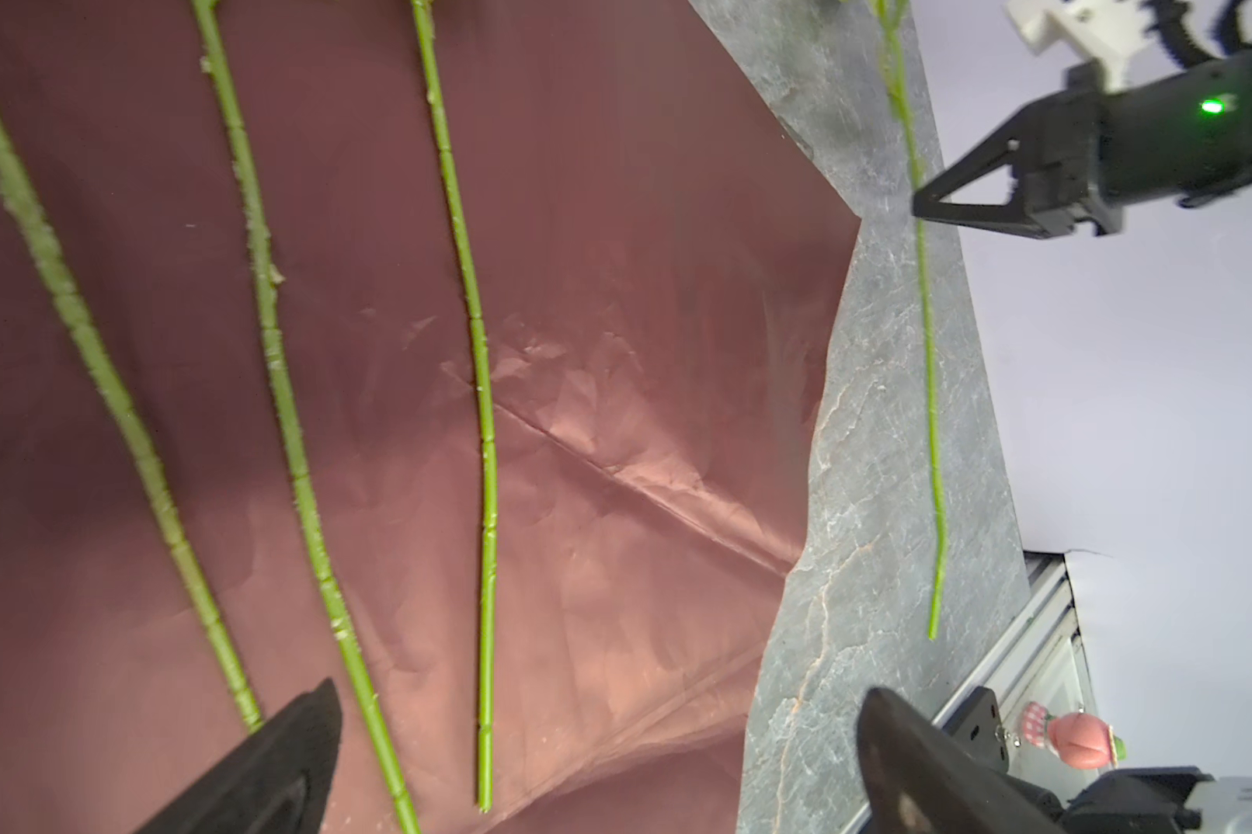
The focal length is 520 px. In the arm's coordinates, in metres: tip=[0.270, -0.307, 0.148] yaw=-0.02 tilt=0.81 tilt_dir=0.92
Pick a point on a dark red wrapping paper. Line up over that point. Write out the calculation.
Dark red wrapping paper: at (28, 700)
Going straight down, the gripper lands at: (398, 615)
Offset right in the picture: about -0.102 m
Offset up in the picture: about -0.013 m
Picture right, in the arm's axes = (cos(yaw), sin(yaw)) = (cos(-0.02), sin(-0.02)) = (1.000, -0.020)
Picture up, in the arm's axes = (-sin(yaw), cos(yaw)) = (0.020, 1.000)
Move = offset right * picture right + offset up * picture up = -0.102 * (1.000, -0.020) + (-0.013) * (0.020, 1.000) = (-0.102, -0.011) m
New position = tip + move = (0.270, -0.307) + (-0.102, -0.011) = (0.168, -0.318) m
Distance to move = sqrt((-0.102)^2 + (-0.011)^2) = 0.103 m
Lined up to begin with (within 0.02 m)? 0.103 >= 0.02, so no
